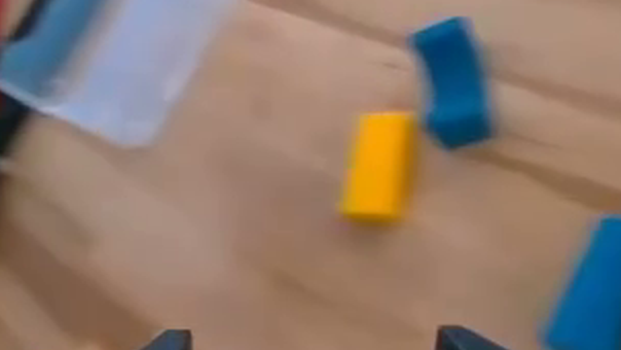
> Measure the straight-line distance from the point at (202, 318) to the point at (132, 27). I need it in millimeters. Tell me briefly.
They're about 199 mm apart.
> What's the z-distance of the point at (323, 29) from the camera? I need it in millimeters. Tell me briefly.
I'd say 459 mm.
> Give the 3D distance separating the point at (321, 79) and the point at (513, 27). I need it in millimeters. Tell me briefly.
Close to 120 mm.
